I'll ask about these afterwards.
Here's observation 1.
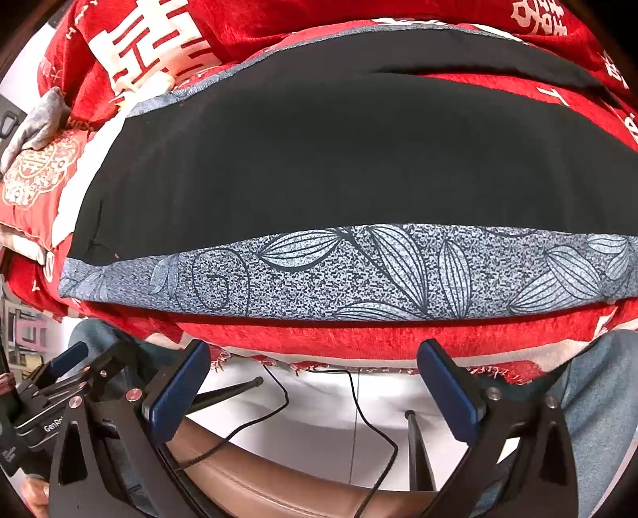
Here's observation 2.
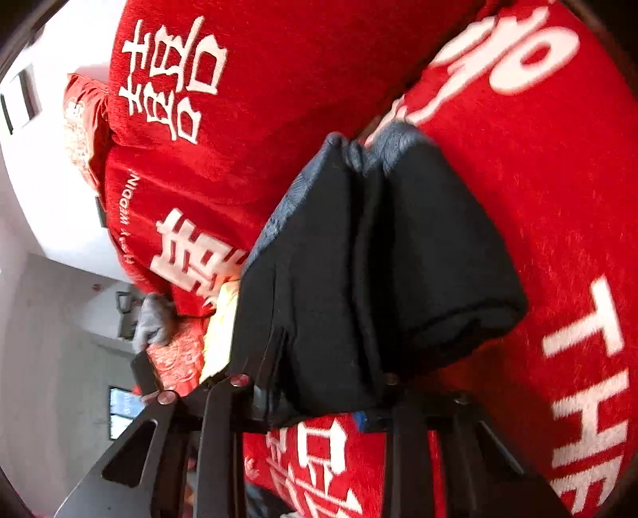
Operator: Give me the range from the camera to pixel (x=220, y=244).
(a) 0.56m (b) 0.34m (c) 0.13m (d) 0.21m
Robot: (a)
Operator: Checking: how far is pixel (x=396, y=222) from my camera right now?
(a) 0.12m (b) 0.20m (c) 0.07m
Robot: (a)
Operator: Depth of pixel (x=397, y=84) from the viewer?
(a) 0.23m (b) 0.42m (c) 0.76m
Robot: (a)
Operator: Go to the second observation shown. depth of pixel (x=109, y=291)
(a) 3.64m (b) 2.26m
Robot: (b)
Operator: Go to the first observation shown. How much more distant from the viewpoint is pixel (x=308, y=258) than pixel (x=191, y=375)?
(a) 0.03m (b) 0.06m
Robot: (b)
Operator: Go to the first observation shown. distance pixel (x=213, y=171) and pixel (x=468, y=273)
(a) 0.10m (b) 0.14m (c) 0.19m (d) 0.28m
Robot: (c)
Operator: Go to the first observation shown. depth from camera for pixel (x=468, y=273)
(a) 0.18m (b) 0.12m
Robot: (b)
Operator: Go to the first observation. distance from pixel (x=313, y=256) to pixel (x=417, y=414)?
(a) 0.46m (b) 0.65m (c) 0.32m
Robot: (b)
